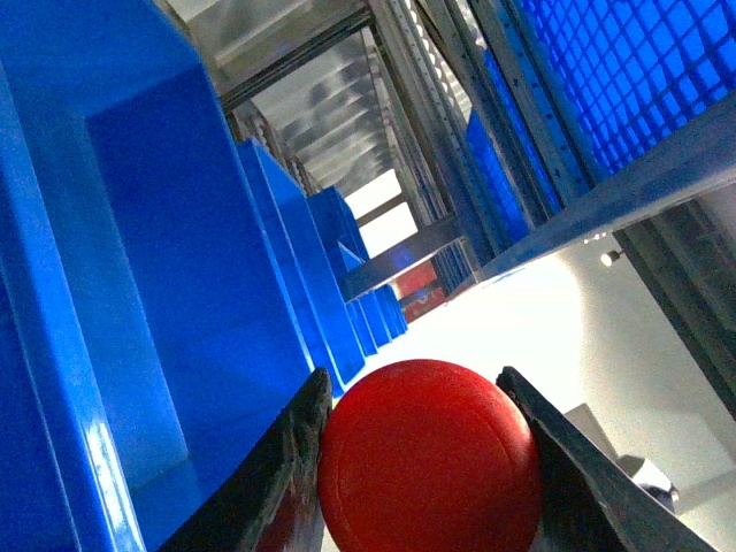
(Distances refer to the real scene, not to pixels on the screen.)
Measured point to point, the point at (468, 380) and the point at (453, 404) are 0.5 cm apart.
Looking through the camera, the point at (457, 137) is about 93.2 cm away.
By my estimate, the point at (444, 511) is 7.2 cm from the camera.
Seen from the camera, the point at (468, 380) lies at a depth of 7.9 cm.
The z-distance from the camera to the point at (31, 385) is 19.1 cm.
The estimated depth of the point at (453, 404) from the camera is 7.6 cm.
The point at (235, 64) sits 104.8 cm from the camera.
